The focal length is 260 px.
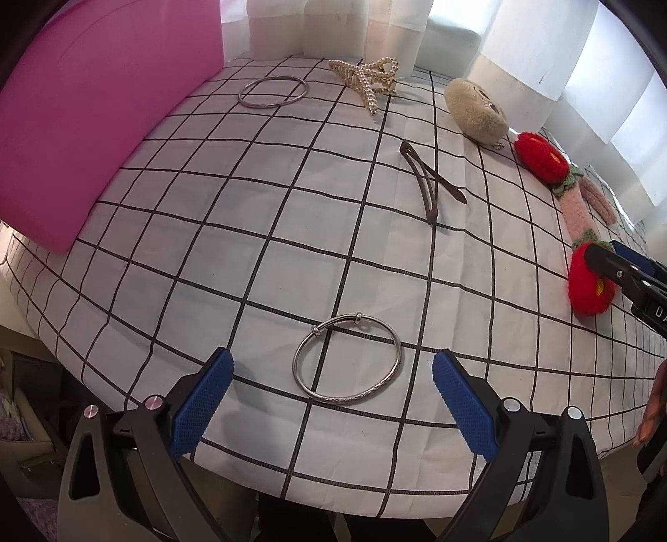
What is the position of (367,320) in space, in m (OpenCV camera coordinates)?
(0.017, 0.022, 0.129)

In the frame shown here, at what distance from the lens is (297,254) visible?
140 mm

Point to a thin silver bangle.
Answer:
[273, 91]

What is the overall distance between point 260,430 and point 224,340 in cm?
5.0

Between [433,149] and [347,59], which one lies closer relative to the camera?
[433,149]

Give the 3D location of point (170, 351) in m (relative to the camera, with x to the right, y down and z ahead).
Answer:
(-0.090, 0.041, 0.116)

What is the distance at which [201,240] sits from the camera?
140 mm

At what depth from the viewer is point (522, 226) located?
16.2cm

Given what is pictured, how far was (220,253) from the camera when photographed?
13.8cm

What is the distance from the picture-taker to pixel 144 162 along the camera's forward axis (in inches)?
6.49

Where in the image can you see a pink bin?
(96,109)

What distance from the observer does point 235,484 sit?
0.090 m

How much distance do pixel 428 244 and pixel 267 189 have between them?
0.351 feet

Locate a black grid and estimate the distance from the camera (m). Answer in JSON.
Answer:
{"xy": [249, 249], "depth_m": 0.140}

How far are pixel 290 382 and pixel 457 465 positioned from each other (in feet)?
0.334

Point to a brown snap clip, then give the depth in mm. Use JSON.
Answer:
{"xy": [426, 186], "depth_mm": 164}

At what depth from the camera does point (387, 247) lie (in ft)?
0.475

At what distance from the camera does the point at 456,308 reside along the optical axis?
0.134 m

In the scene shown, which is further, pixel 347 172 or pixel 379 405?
pixel 347 172

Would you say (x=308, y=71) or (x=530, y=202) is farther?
(x=308, y=71)

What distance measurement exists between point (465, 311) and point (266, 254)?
117mm
